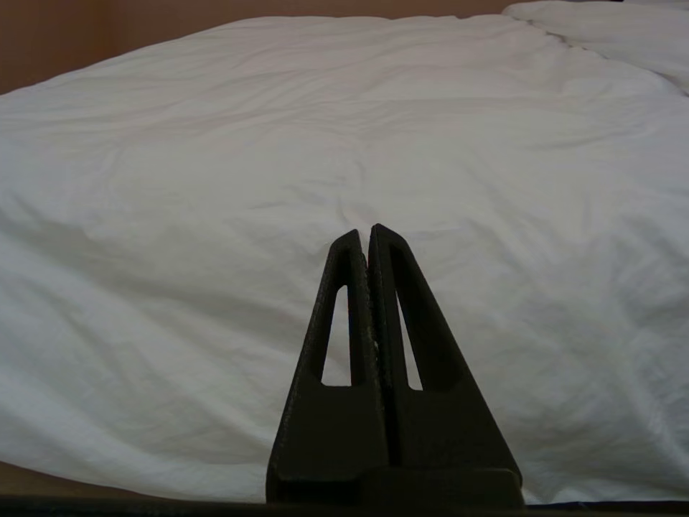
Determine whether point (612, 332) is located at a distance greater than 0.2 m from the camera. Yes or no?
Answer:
yes
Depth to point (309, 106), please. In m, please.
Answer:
about 0.652 m
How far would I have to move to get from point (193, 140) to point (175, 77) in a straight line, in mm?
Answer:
about 438 mm
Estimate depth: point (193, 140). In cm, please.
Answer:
about 54.6 cm
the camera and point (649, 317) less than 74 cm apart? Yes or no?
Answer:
yes
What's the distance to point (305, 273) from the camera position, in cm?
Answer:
about 46.0 cm
